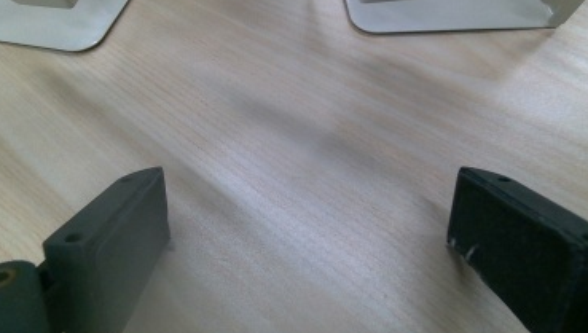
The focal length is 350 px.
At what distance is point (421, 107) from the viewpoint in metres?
0.127

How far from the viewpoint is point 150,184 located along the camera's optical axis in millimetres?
78

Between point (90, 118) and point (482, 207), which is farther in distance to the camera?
point (90, 118)

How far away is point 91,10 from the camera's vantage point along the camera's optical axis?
0.146 meters

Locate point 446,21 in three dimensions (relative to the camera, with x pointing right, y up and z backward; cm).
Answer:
(6.4, 6.1, -14.7)

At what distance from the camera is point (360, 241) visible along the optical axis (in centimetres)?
10.3

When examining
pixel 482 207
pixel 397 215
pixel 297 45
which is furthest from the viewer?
pixel 297 45

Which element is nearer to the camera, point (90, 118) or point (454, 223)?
point (454, 223)

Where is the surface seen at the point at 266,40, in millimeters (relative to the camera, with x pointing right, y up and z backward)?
(-11, 51, -140)

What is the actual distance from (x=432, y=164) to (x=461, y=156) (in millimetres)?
11

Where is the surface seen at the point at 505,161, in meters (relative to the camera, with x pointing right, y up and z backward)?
(0.070, 0.002, -0.117)

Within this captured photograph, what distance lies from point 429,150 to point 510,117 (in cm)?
3.4

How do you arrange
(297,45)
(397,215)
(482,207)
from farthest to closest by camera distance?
(297,45), (397,215), (482,207)

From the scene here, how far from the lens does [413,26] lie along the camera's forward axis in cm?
14.5

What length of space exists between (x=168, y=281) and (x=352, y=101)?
8.6cm

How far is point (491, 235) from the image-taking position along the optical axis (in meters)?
0.076

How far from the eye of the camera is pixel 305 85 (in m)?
0.130

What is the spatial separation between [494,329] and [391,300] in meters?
0.027

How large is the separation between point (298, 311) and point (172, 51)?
10.7 cm

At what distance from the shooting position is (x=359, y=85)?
5.15 inches

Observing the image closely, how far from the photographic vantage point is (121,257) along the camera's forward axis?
0.065 m

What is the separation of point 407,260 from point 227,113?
7.6 centimetres

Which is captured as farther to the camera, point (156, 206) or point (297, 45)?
point (297, 45)
